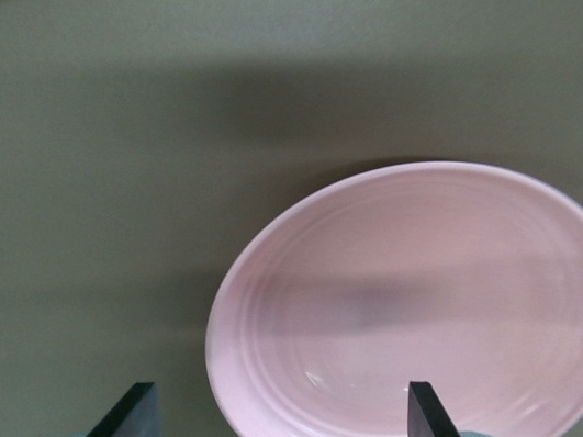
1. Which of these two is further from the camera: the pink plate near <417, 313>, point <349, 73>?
The pink plate near <417, 313>.
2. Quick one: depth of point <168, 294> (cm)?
About 21.4 cm.
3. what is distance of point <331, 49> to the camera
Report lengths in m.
About 0.168 m.
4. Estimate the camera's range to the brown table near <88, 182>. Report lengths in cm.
About 19.2 cm.
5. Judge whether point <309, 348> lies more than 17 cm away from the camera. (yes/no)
Yes.
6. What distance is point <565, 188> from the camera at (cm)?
About 18.9 cm.
